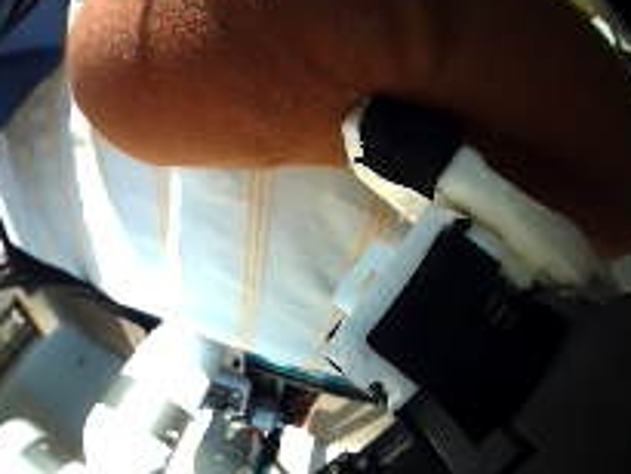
| camera-to-point (349,392) distance | 308 mm |
| camera range to point (180,201) | 131 mm |
| point (100,223) depth value | 148 mm |
| point (180,201) to point (364,220) dist | 110 mm |
| camera depth of point (100,337) | 2123 mm |
| point (130,164) depth (from camera) | 122 mm |
